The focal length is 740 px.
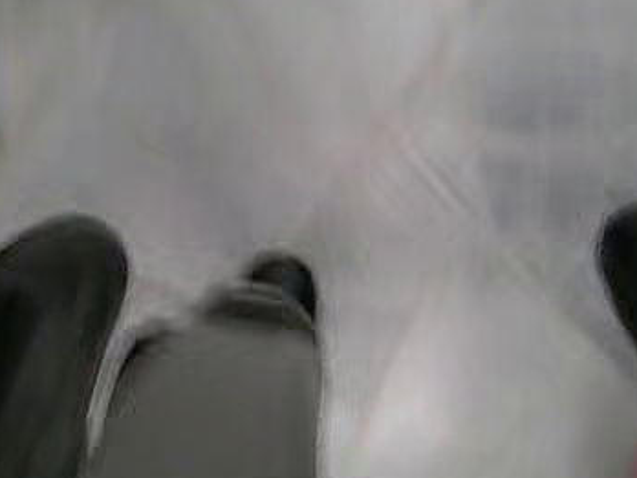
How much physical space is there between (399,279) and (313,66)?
7.44 inches

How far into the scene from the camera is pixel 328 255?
615 mm

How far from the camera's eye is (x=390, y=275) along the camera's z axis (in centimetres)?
61.6

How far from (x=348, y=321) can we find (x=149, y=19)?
0.302 meters

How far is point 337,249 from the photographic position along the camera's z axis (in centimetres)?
61.5

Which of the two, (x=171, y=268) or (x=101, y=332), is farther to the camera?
(x=171, y=268)

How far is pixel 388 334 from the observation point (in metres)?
0.618

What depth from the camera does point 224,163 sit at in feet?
2.013

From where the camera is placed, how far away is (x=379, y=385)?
622mm

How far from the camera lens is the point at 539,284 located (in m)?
0.616

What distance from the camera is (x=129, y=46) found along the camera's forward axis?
0.601m

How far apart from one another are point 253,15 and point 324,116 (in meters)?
0.102

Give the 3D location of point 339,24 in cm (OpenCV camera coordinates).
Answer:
(1.6, -17.7, 60.3)

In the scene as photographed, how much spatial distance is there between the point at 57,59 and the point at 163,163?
5.00 inches

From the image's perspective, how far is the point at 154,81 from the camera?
604mm

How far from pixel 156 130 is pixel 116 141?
0.036 m

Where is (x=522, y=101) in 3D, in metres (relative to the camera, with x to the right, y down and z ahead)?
(0.165, -0.113, 0.613)

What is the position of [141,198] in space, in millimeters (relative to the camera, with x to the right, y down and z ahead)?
(-150, -34, 610)

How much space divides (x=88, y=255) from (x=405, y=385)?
550 mm

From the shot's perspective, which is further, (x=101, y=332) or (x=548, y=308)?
(x=548, y=308)
